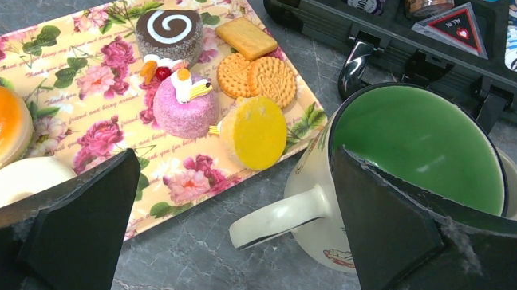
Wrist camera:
Q1. What's the range from the camera to the floral tray seen at (67,61)? Use inches. Format: JSON
A1. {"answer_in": 12.3}

Q2. The orange biscuit seen at (271,80): still ahead of the fingertips after they advance 8 inches in the direction they face? Format: JSON
A2. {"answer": false}

Q3. By how much should the gripper move forward to bring its tips level with the green-lined mug seen at (396,124)? Use inches. Format: JSON
A3. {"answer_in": 2.6}

Q4. how far left-right is the green-lined mug seen at (396,124) relative to the hand
Use inches. Format: JSON Use signs: + is right.
A4. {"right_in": 4.4}

Q5. The floral tray seen at (67,61), left of the hand or right of it? Format: JSON
A5. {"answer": "left"}

Q6. Looking down the gripper's axis, how far ahead of the tips is the swirl cake seen at (168,29)? Use inches. Format: JSON
A6. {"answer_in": 6.5}

Q7. Tell me whether the orange biscuit seen at (271,80) is left or right of the end effector. Format: JSON
A7. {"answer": "right"}

